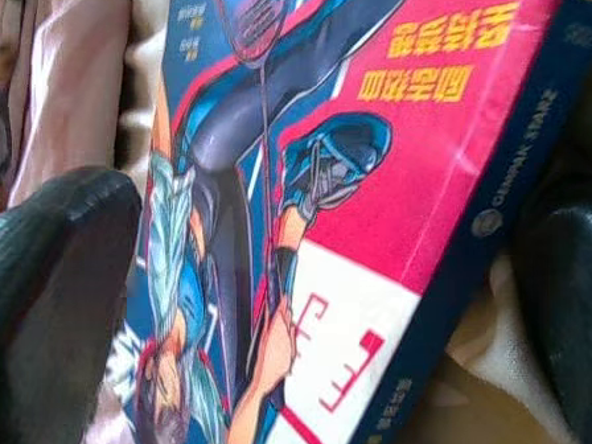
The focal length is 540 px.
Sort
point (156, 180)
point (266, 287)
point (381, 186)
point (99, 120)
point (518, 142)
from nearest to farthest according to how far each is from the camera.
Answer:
point (518, 142) < point (381, 186) < point (266, 287) < point (156, 180) < point (99, 120)

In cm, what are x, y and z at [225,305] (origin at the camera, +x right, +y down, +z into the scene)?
(-2.1, 2.5, 15.6)

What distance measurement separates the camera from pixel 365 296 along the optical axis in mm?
97

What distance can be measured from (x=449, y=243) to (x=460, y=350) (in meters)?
0.03

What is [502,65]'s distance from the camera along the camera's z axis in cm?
7.2

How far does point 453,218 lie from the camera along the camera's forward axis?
7.9 centimetres

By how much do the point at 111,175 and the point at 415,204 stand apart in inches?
1.99

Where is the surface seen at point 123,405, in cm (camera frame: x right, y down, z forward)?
(-8.1, 8.6, 24.8)

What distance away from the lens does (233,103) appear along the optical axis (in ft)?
0.51

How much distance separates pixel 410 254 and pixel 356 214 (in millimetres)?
17

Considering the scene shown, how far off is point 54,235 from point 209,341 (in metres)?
0.11

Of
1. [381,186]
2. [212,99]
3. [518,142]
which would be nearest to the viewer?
[518,142]

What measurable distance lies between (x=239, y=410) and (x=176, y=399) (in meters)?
0.06

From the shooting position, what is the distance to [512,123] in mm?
72

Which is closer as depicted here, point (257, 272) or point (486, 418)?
point (486, 418)

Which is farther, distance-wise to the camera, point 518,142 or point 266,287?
point 266,287

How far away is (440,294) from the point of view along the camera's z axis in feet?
0.28

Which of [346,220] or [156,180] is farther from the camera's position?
[156,180]

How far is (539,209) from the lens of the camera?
0.260 feet

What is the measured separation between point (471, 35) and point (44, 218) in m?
0.07

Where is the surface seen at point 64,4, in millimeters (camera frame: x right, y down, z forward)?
(-126, -118, 290)

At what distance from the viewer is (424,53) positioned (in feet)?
0.28

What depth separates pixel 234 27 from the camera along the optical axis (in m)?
0.15
